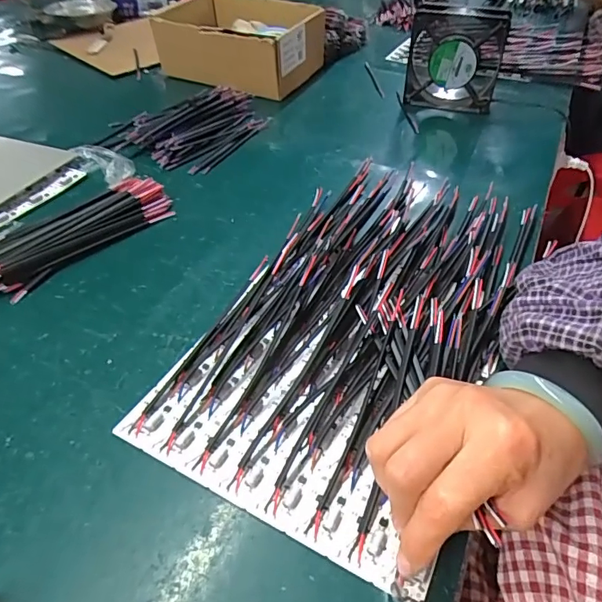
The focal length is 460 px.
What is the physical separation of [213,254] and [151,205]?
10.1 centimetres

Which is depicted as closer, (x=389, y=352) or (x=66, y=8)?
(x=389, y=352)

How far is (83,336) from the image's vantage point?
14.27 inches

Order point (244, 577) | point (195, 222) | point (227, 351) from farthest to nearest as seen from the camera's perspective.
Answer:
point (195, 222) > point (227, 351) > point (244, 577)

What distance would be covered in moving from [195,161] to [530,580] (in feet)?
1.672

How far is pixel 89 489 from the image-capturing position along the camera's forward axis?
0.274m

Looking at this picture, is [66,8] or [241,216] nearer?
[241,216]

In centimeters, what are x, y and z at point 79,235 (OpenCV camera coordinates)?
(-21.1, -6.3, 44.7)

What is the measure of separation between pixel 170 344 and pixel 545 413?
25.6cm

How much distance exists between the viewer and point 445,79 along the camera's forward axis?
0.616m

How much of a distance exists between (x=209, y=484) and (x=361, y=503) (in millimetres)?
88

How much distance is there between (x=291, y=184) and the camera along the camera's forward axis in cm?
51.8

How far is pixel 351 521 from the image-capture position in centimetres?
25.3

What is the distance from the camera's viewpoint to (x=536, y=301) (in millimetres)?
291

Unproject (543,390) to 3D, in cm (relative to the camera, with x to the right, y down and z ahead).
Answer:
(13.3, 4.9, 24.7)

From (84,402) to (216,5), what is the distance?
2.440 feet

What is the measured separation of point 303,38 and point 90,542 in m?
0.688

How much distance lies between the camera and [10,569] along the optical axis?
0.245 m

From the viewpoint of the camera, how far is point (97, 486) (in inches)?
10.80

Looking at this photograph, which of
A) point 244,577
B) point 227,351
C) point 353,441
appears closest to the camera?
point 244,577

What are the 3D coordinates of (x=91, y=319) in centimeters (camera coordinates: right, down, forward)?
(-16.7, 1.4, 37.5)

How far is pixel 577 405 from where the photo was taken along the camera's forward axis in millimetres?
239
